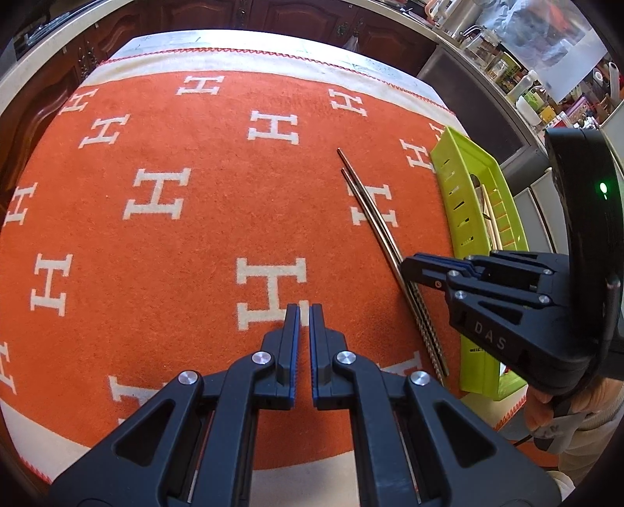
how far away is point [375, 328] from the camera in this shot
Measure in cm. No need to be exact. Use a full sentence. -> The z-distance from the camera to point [375, 328] is 16 cm.
Depth difference? point [205, 142] vs. point [309, 405]. Measure in cm. No need to be exact. Use a full sentence. -> From the camera, point [205, 142] is more distant than point [309, 405] by 5 cm.
How much distance separates the camera from point [364, 77]? Measure in cm. No need to be exact. Use a full sentence. -> Along the camera's viewing axis, point [364, 77] is 30 cm out.
Which one is more in the foreground, point [403, 403] or point [160, 198]? Use a full sentence. -> Comparing point [403, 403] with point [160, 198], the nearer to the camera is point [403, 403].
